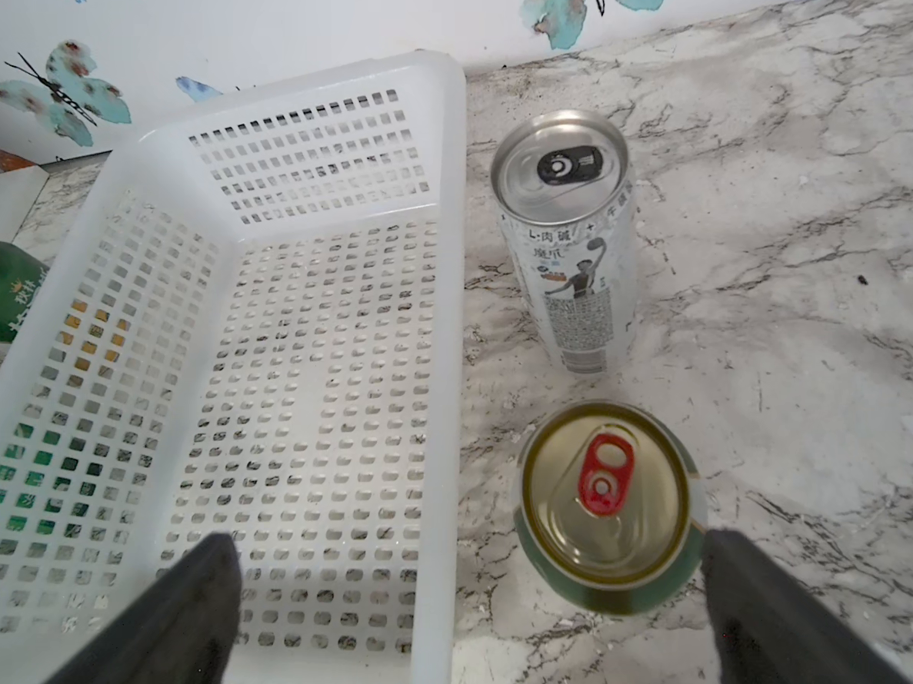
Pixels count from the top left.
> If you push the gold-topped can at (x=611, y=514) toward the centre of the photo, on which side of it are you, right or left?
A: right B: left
A
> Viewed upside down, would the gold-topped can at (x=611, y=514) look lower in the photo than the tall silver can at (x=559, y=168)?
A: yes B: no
B
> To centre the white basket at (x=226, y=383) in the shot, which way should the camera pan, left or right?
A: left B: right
A
